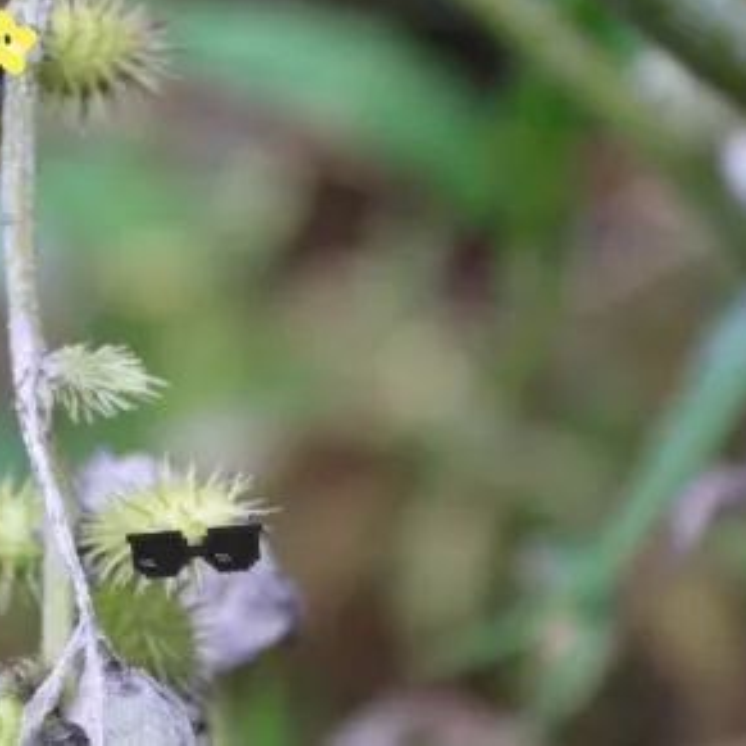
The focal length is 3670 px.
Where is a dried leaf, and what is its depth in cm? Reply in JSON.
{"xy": [242, 613], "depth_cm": 44.5}
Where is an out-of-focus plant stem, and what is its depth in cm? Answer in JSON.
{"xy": [593, 85], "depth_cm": 60.6}
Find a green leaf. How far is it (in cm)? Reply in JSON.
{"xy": [719, 398], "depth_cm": 56.9}
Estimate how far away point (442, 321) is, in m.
0.78
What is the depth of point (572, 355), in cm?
74.8
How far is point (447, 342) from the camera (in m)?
0.78
